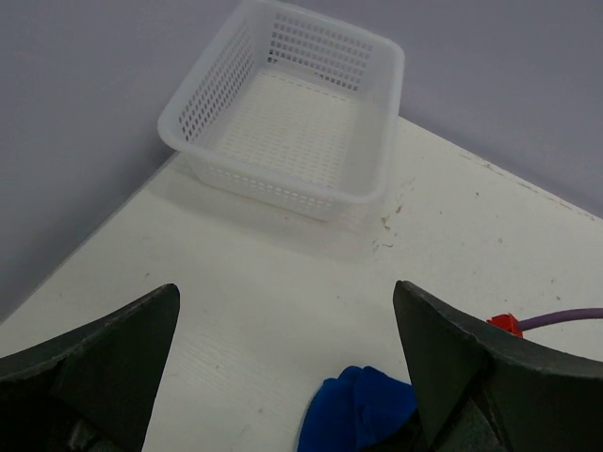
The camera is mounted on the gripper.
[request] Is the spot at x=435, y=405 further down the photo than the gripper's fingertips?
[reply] Yes.
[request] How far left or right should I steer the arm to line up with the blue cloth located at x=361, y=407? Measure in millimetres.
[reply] 64mm to the right.
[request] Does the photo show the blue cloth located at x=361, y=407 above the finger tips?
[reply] No.
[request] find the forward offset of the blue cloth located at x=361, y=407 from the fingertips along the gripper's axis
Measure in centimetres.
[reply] About 3.3cm.
